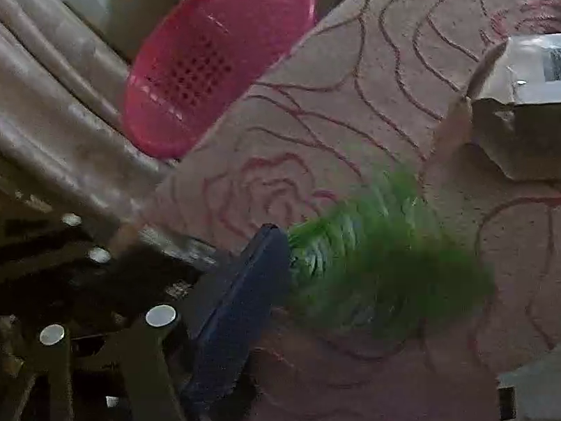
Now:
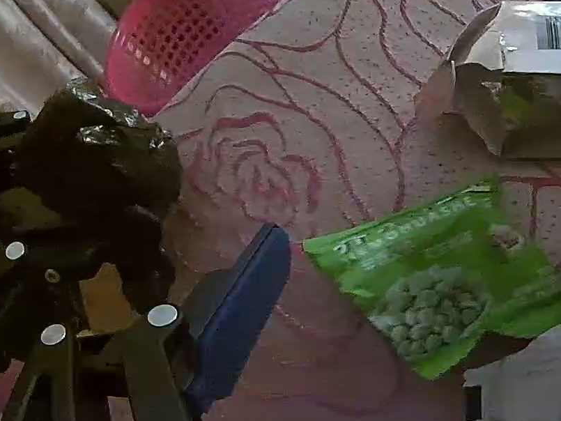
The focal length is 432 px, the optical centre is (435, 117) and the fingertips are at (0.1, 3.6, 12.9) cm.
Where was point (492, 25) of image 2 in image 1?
[501, 61]
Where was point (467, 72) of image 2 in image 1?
[481, 107]
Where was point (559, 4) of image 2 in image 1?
out of view
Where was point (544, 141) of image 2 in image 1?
[556, 163]
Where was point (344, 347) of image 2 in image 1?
[383, 364]
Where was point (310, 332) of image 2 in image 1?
[348, 351]
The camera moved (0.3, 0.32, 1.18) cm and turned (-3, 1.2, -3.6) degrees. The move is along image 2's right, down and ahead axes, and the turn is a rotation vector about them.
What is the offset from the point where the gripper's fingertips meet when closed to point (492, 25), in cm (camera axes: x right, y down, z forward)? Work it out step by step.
Match in image 1: (501, 61)
Lens distortion: small
Without the rotation = (501, 61) rotated by (3, -1.2, 3.6) degrees = (496, 42)
Disparity in y = 42 - 25 = 17 px
Pixels from centre = 42 - 117 = -75 px
Depth = (focal length * move down - pixels from centre * move ahead) / disparity = (432 * 0.32 - (-75) * 1.18) / 17 = (138.24 - (-88.5)) / 17 = 226.74 / 17 = 13.3 cm
Right of the camera = (x - centre x) * depth / focal length = (492 - 435) * 13.3 / 432 = 1.8 cm
Down from the camera = (y - centre y) * depth / focal length = (25 - 117) * 13.3 / 432 = -2.8 cm
Offset = (right, down, depth) - fingertips = (1.8, -2.8, 13.3) - (0.1, 3.6, 12.9) = (1.7, -6.4, 0.4) cm
Between the fingers? no
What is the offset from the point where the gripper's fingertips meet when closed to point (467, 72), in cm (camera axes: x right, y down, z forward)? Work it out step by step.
Match in image 1: (481, 107)
Lens distortion: small
Without the rotation = (481, 107) rotated by (3, -1.2, 3.6) degrees = (473, 87)
Disparity in y = 87 - 72 = 15 px
Pixels from centre = 87 - 117 = -30 px
Depth = (focal length * move down - pixels from centre * move ahead) / disparity = (432 * 0.32 - (-30) * 1.18) / 15 = (138.24 - (-35.4)) / 15 = 173.64 / 15 = 11.6 cm
Right of the camera = (x - centre x) * depth / focal length = (467 - 435) * 11.6 / 432 = 0.9 cm
Down from the camera = (y - centre y) * depth / focal length = (72 - 117) * 11.6 / 432 = -1.2 cm
Offset = (right, down, depth) - fingertips = (0.9, -1.2, 11.6) - (0.1, 3.6, 12.9) = (0.8, -4.8, -1.3) cm
Between the fingers? no
